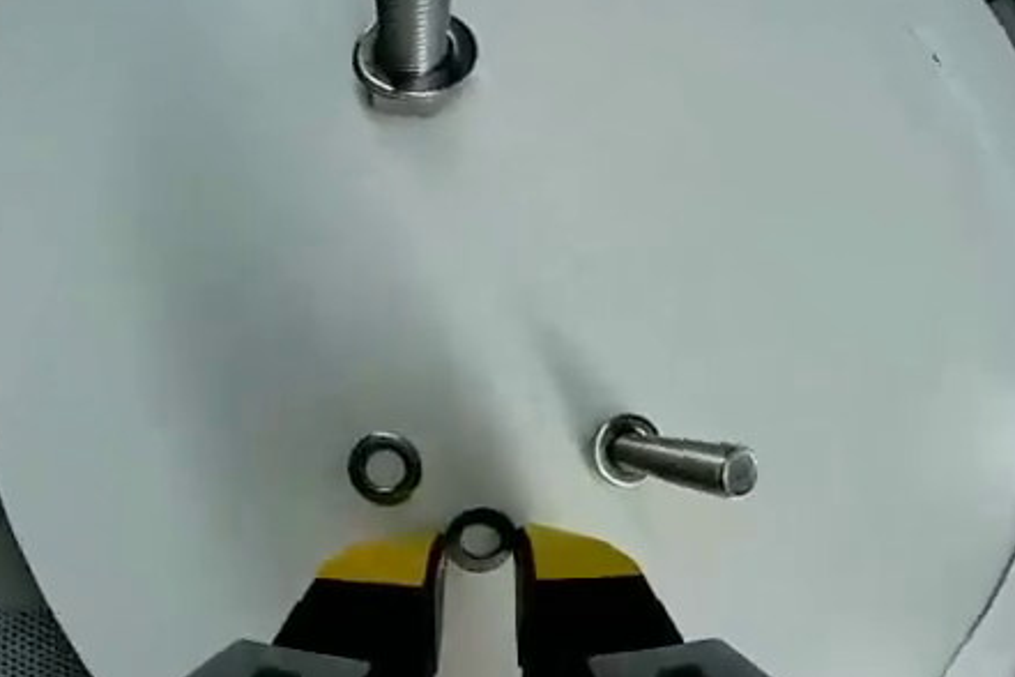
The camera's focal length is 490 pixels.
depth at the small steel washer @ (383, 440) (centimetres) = 12.5
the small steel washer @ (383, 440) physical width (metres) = 0.019
